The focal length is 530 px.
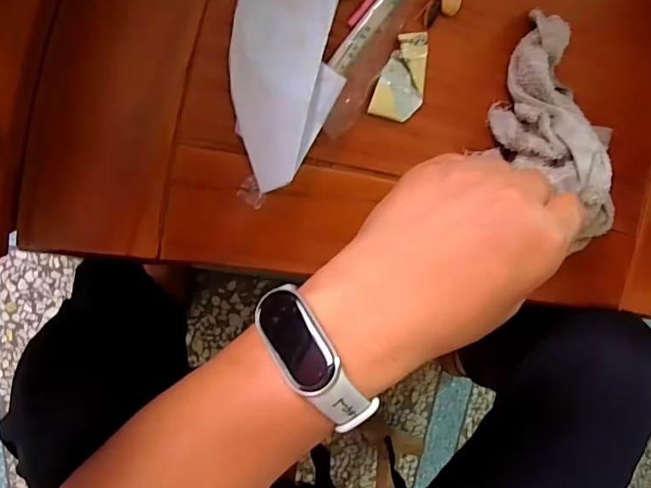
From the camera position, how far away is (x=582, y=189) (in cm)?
31.3

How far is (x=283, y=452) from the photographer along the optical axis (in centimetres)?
20.3

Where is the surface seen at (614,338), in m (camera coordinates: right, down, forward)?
(0.253, 0.081, 0.413)

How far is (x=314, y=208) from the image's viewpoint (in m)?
0.340

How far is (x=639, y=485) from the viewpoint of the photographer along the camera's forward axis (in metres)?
1.069

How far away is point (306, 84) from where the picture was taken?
0.299 m

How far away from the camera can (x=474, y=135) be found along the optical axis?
356mm

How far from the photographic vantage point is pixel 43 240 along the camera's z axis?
0.298 metres

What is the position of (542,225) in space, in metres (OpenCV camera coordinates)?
(0.088, -0.009, 0.205)

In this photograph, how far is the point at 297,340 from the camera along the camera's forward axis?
0.196 m

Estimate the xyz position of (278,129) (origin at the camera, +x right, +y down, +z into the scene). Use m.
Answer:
(-0.028, -0.066, 0.303)

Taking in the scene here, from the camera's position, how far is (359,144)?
34.0 cm
